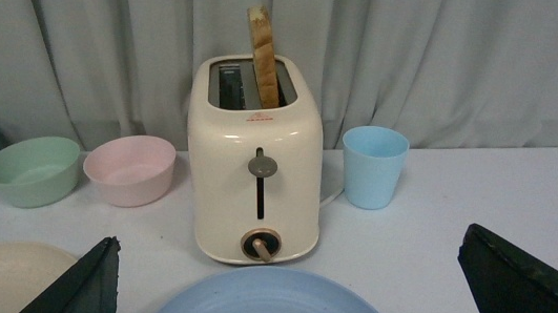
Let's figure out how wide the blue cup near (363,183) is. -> 61 mm
